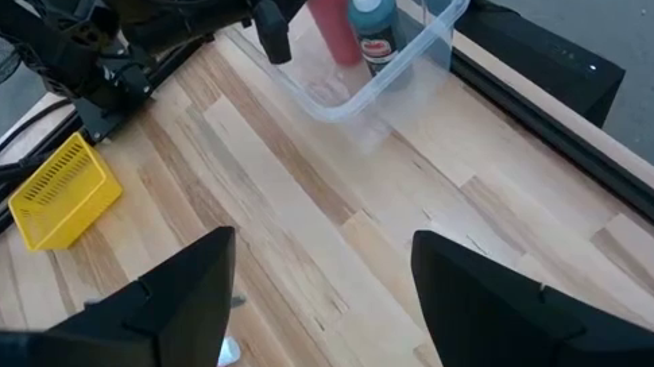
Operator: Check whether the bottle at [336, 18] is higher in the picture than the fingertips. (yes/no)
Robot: Yes.
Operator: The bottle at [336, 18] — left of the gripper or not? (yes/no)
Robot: No.
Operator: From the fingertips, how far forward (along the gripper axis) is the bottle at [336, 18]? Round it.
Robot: 42 centimetres.
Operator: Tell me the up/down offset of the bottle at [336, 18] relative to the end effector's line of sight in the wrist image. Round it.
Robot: Up: 4 centimetres.
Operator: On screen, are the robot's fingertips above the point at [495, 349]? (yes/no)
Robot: Yes.
